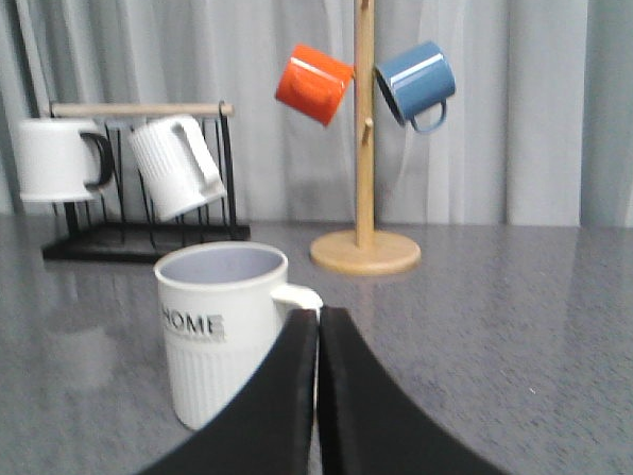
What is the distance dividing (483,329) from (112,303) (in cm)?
34.4

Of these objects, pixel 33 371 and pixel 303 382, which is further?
pixel 33 371

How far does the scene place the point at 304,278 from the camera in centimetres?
57.1

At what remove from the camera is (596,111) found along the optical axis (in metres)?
0.695

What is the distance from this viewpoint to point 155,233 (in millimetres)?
693

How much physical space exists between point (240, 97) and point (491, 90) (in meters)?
0.360

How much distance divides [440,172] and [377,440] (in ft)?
2.332

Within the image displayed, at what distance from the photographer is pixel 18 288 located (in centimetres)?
53.5

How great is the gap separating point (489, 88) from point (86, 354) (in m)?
0.592

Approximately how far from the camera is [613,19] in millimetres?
655

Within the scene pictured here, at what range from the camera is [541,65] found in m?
0.679

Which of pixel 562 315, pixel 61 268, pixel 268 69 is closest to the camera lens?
pixel 562 315

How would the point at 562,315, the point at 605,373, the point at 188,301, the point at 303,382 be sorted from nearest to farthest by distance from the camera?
the point at 303,382
the point at 188,301
the point at 605,373
the point at 562,315

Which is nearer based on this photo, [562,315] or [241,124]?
[562,315]

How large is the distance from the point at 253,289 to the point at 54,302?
0.298 metres

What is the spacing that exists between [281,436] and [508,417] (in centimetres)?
31.3

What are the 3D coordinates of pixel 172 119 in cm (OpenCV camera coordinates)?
(-15.7, -12.8, 56.7)

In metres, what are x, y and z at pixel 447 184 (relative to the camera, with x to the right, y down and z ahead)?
(0.189, -0.077, 0.754)

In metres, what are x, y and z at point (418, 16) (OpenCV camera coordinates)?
(0.136, -0.294, 0.690)

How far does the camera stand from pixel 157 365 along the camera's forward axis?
15.90 inches

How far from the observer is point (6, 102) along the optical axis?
2.653 ft

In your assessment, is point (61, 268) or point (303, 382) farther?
point (61, 268)

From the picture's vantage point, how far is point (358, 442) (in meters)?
0.067
